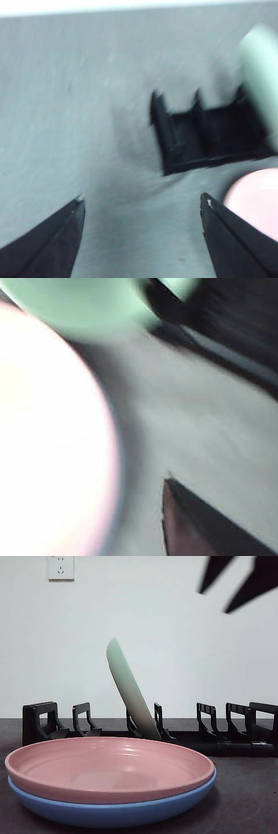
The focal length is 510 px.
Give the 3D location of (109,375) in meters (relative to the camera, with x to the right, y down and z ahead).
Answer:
(-0.019, -0.027, 0.337)

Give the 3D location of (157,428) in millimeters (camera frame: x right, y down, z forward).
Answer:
(12, 7, 328)

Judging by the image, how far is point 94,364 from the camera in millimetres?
340

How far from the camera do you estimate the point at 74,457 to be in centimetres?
31.6

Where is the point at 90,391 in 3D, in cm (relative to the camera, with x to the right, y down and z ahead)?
(-2.9, -1.5, 31.0)

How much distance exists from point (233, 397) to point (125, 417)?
66 mm

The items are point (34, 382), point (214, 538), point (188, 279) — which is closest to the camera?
point (214, 538)

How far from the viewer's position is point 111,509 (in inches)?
12.60

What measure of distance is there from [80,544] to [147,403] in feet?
0.31

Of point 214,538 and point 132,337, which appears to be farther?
point 132,337

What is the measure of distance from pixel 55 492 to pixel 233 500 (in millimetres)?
105

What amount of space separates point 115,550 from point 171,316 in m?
0.14

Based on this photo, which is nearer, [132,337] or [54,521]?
[54,521]

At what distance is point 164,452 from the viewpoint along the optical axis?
32.5 centimetres

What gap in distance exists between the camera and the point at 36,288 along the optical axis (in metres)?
0.26

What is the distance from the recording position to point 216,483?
0.32 meters

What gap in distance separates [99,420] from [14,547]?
0.09m

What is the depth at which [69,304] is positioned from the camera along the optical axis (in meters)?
0.28

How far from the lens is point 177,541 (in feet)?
0.36

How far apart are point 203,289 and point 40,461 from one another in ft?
0.47

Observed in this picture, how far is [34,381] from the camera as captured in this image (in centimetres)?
32.7

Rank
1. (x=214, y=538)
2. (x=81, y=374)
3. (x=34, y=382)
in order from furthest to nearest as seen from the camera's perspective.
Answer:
1. (x=34, y=382)
2. (x=81, y=374)
3. (x=214, y=538)

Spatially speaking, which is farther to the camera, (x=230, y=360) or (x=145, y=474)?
(x=145, y=474)
